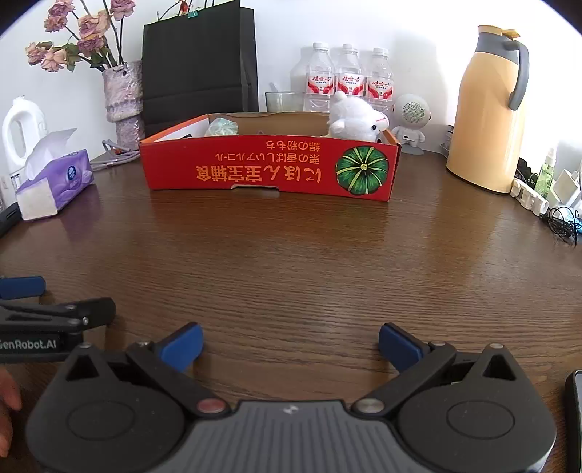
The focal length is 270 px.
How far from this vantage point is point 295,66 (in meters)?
0.498

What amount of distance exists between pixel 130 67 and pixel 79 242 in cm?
50.1

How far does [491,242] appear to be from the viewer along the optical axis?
0.807ft

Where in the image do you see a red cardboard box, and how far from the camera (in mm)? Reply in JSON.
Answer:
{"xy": [269, 169], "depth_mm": 300}

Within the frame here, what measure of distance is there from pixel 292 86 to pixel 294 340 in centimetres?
58.6

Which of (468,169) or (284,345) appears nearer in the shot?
(284,345)

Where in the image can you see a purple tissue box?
[55, 184]

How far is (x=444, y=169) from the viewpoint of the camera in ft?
1.451

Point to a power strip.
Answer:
(531, 198)

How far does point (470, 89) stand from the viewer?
319mm

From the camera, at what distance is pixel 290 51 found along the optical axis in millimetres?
475

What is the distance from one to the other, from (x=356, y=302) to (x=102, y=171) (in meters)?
0.581

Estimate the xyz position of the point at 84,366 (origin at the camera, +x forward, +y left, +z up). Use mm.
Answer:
(64, 68, -34)

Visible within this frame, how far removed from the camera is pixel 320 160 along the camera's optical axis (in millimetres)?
283

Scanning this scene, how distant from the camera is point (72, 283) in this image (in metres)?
0.190

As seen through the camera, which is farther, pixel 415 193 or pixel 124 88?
pixel 124 88

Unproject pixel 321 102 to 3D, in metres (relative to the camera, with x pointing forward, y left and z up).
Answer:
(0.498, -0.062, 0.338)

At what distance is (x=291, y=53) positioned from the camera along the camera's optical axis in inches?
18.79

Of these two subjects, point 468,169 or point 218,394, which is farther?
point 468,169

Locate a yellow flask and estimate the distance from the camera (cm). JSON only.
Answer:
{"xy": [489, 109], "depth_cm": 30.2}

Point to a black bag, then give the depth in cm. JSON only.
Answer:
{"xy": [200, 62], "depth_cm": 41.9}

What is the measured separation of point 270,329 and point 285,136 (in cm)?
20.6

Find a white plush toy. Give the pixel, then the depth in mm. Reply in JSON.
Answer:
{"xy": [358, 116], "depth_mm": 243}
